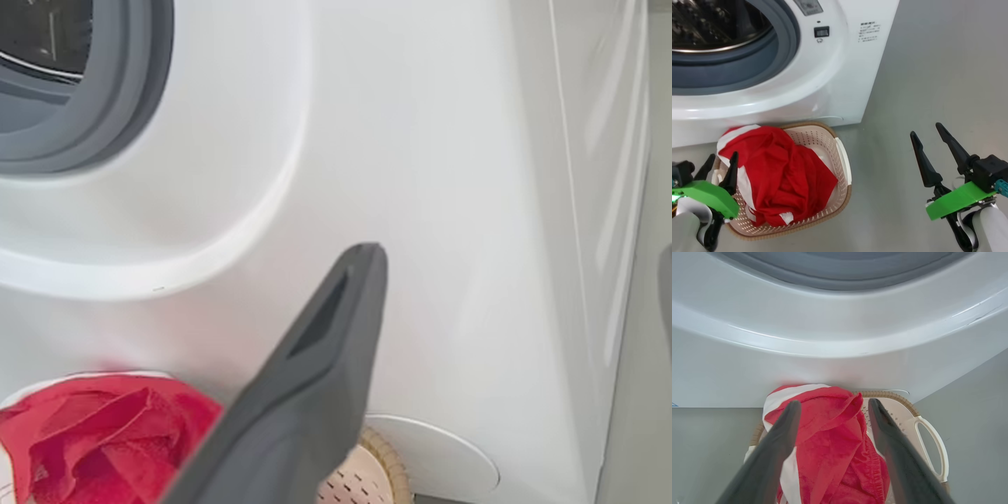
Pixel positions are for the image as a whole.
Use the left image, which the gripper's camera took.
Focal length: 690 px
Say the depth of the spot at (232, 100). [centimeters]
In camera coordinates, the spot at (232, 100) has a depth of 29.4 centimeters.
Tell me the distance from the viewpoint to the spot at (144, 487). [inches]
The spot at (144, 487) is at a depth of 15.7 inches.
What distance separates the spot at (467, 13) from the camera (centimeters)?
The spot at (467, 13) lies at roughly 19.5 centimeters from the camera.
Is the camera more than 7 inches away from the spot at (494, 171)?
yes
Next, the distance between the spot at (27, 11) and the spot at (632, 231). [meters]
In the real scene, the spot at (27, 11) and the spot at (632, 231) are separated by 0.513 meters, point to point.
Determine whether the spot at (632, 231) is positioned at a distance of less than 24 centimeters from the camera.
no
